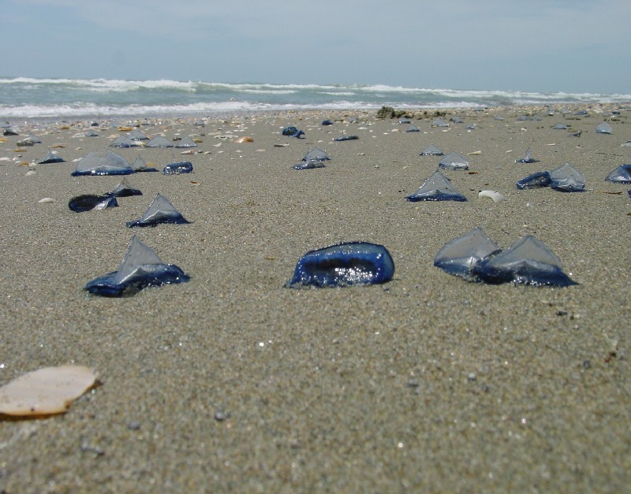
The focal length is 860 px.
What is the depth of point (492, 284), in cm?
45.1
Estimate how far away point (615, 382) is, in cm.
36.3
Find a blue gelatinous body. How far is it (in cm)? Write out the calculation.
Pixel: (344, 265)
Endpoints: (293, 272), (393, 261)
Apparent size = √((393 - 293)² + (272 - 261)²) = 101 px
Physical size ≈ 5.3 cm
Distance from the camera = focal length · physical size / apparent size = 860 · 5.3 / 101 = 45.1 cm
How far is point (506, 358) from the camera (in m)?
0.380
